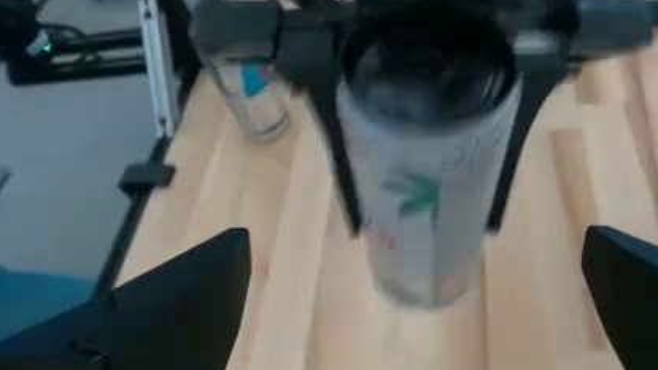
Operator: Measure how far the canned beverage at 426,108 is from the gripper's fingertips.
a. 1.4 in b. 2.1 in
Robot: b
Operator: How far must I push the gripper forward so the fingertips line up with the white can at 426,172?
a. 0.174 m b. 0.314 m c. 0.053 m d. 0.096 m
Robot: c
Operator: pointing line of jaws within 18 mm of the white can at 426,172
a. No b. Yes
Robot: b
